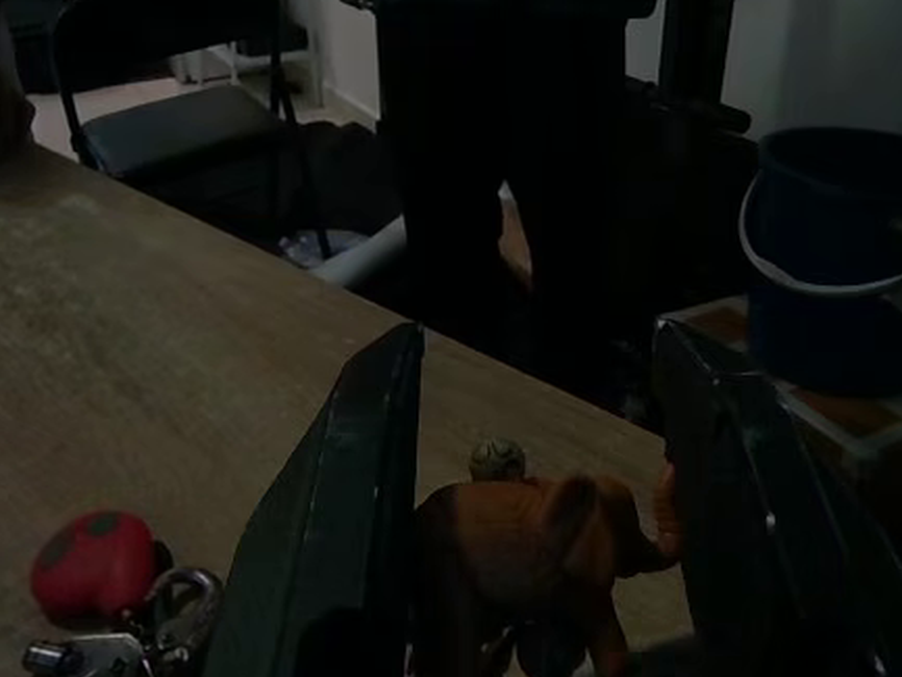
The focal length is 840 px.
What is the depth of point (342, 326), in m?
0.440
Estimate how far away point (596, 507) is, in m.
0.094
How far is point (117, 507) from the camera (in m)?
0.321
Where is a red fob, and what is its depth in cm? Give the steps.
Location: (92, 573)
Edge pixels: (34, 565), (155, 565)
Span in pixels = 155 - 34 = 121 px
Real span ≈ 4.3 cm
Distance = focal length × real span / span in pixels = 840 × 4.3 / 121 = 29.9 cm
